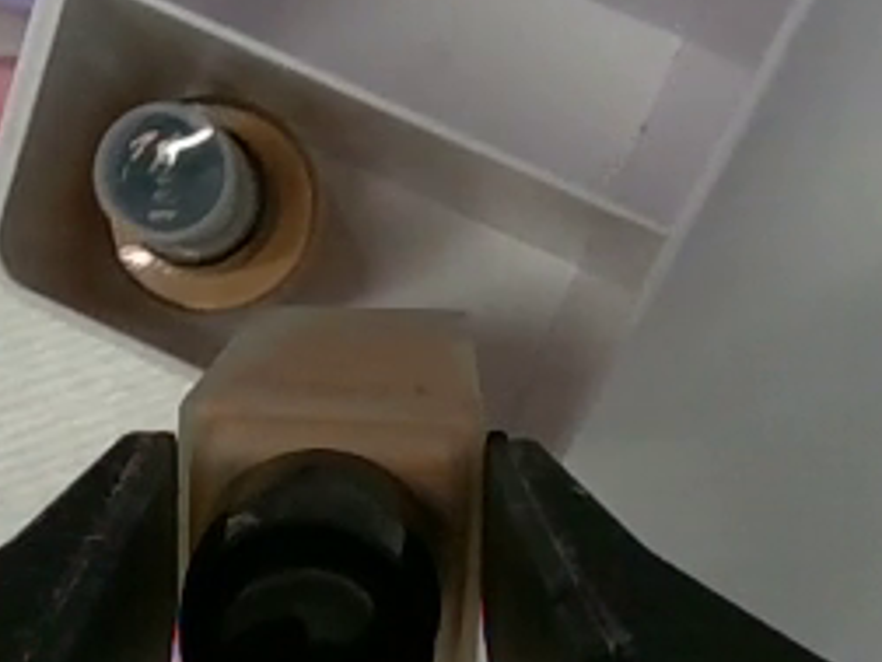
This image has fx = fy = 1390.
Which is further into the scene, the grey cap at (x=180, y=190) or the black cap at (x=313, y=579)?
the grey cap
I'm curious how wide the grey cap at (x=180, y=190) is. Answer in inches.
0.7 in
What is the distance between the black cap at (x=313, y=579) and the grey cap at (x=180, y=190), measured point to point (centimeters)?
8.1 cm
